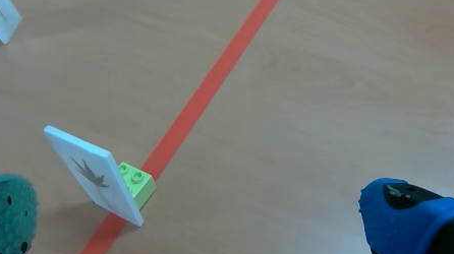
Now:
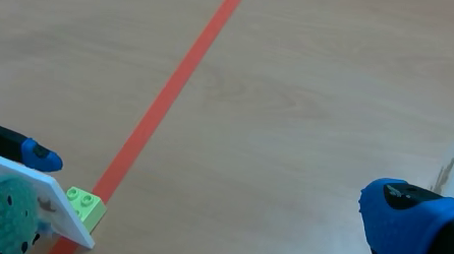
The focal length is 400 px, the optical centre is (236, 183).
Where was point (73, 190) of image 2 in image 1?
[124, 166]
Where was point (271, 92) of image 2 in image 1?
[328, 72]
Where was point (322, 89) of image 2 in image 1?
[383, 71]
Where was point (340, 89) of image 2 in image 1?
[403, 71]
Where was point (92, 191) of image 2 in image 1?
[142, 168]
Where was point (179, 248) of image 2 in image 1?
[231, 231]
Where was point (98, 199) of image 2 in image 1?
[148, 176]
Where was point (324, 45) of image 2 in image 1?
[386, 23]
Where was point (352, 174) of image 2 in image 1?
[416, 162]
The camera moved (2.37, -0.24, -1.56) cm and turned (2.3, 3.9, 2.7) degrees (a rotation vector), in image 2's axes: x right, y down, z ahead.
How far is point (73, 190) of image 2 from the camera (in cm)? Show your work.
Same point in image 1: (124, 166)
Lens distortion: small
With the camera's turn undone = (124, 166) rotated by (-2.3, -3.9, -2.7) degrees = (94, 188)
Disparity in x = 94 - 73 = 21 px
Pixels from centre = 94 - 236 = -142 px
Depth = (focal length × move right - pixels from centre × move ahead) / disparity = (400 × 2.37 - (-142) × (-1.56)) / 21 = (948 - 221.52) / 21 = 726.48 / 21 = 34.6 cm
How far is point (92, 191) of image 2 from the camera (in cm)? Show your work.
Same point in image 1: (142, 168)
Lens distortion: small
With the camera's turn undone = (142, 168) rotated by (-2.3, -3.9, -2.7) degrees = (113, 189)
Disparity in x = 113 - 92 = 21 px
Pixels from centre = 113 - 236 = -123 px
Depth = (focal length × move right - pixels from centre × move ahead) / disparity = (400 × 2.37 - (-123) × (-1.56)) / 21 = (948 - 191.88) / 21 = 756.12 / 21 = 36.0 cm
